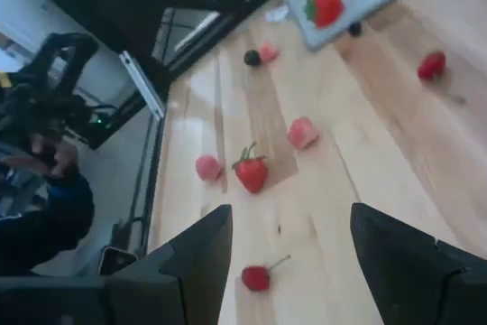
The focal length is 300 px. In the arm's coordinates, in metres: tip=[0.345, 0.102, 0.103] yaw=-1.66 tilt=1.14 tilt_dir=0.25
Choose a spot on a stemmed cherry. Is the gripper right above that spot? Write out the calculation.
Stemmed cherry: pixel (256, 277)
Going straight down, the gripper lands at: (391, 289)
Error right in the image ≈ -0.099 m
Error up in the image ≈ 0.023 m
Image right, in the arm's axes = (cos(yaw), sin(yaw)) = (cos(-1.66), sin(-1.66)) = (-0.089, -0.996)
Image up, in the arm's axes = (-sin(yaw), cos(yaw)) = (0.996, -0.089)
Move = error right · image right + error up · image up = -0.099 · (-0.089, -0.996) + 0.023 · (0.996, -0.089) = (0.032, 0.097) m
Target = tip + move = (0.345, 0.102) + (0.032, 0.097) = (0.377, 0.199) m
Distance to move = √(0.032² + 0.097²) = 0.102 m
Lined up (within 0.02 m)? 0.102 ≥ 0.02, so no
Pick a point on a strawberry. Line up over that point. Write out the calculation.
Strawberry: pixel (252, 171)
Going straight down, the gripper lands at: (391, 289)
Error right in the image ≈ -0.097 m
Error up in the image ≈ 0.122 m
Image right, in the arm's axes = (cos(yaw), sin(yaw)) = (cos(-1.66), sin(-1.66)) = (-0.089, -0.996)
Image up, in the arm's axes = (-sin(yaw), cos(yaw)) = (0.996, -0.089)
Move = error right · image right + error up · image up = -0.097 · (-0.089, -0.996) + 0.122 · (0.996, -0.089) = (0.130, 0.086) m
Target = tip + move = (0.345, 0.102) + (0.130, 0.086) = (0.475, 0.188) m
Distance to move = √(0.130² + 0.086²) = 0.156 m
Lined up before moving (within 0.02 m)? 0.156 ≥ 0.02, so no
